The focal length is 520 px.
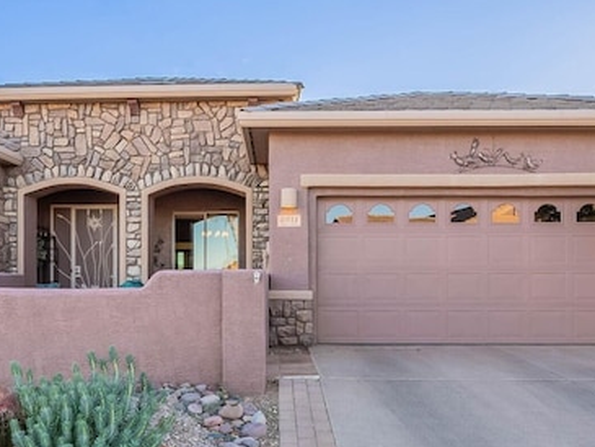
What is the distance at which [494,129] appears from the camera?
26.0 feet

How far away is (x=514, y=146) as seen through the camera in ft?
26.3

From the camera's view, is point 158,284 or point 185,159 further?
point 185,159

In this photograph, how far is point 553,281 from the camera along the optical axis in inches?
317

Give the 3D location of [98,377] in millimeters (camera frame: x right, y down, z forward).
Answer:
(-1438, 1113, 3642)

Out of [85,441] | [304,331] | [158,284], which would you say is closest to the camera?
[85,441]

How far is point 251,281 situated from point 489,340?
443cm

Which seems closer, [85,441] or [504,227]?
[85,441]

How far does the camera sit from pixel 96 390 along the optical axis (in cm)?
339

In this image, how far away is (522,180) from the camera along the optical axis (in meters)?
7.92

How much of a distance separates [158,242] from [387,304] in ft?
19.0

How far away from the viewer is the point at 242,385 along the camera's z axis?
531 centimetres

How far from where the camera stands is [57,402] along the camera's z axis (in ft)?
10.4

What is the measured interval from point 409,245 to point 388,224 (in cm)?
45

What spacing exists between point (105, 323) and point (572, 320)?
677cm

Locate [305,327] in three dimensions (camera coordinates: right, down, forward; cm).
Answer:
(11, 152, 762)

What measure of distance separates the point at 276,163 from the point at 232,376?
3.53 meters

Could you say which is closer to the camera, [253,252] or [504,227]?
[504,227]

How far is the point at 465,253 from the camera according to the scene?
8003 millimetres

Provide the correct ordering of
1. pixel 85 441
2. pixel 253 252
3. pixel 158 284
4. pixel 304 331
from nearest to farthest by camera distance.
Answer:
1. pixel 85 441
2. pixel 158 284
3. pixel 304 331
4. pixel 253 252

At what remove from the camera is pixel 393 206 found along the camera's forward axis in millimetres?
8030

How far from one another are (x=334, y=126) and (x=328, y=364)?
342cm

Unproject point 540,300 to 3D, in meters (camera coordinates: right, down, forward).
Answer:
(3.65, 1.17, 8.03)
